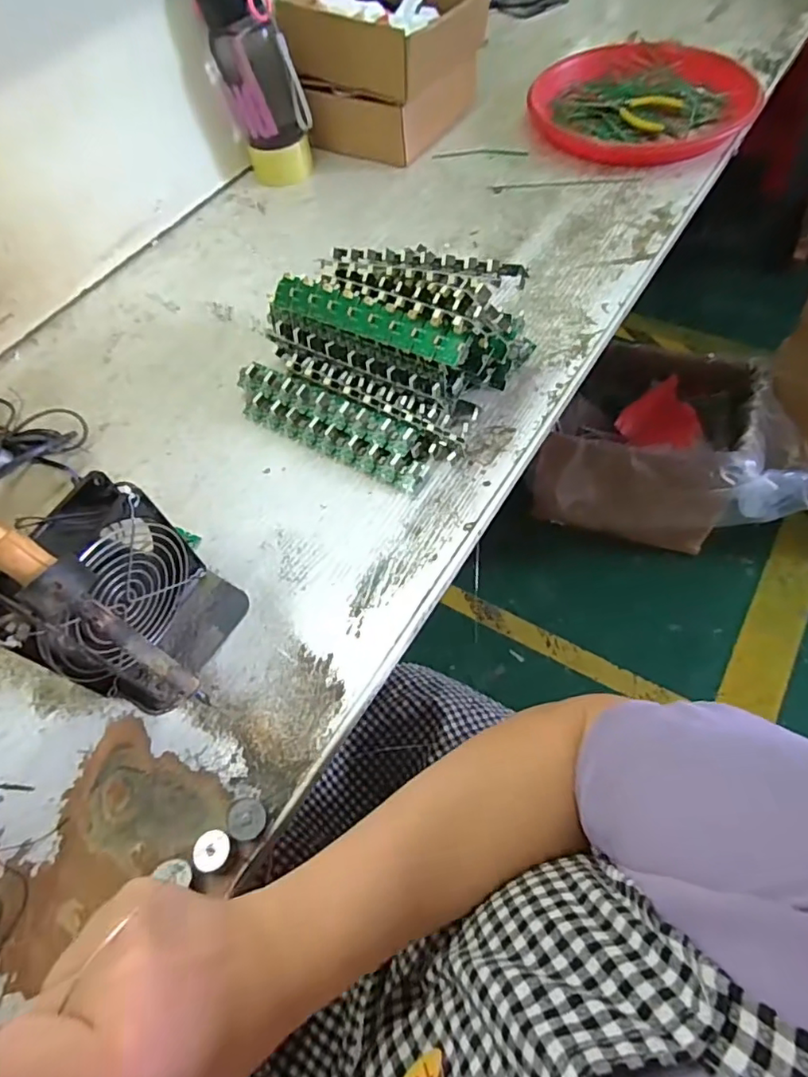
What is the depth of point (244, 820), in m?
0.347
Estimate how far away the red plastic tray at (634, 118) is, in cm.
75.8
